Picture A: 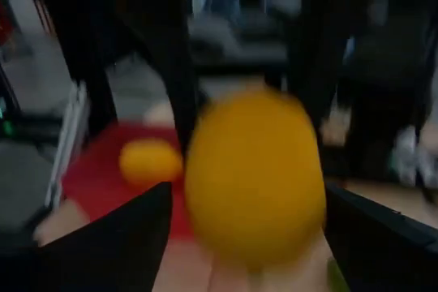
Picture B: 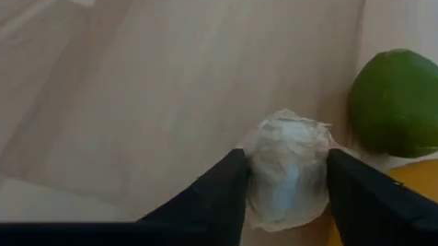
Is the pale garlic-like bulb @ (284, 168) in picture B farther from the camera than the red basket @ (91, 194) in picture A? No.
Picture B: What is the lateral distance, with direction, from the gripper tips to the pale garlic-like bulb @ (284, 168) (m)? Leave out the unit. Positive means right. -0.003
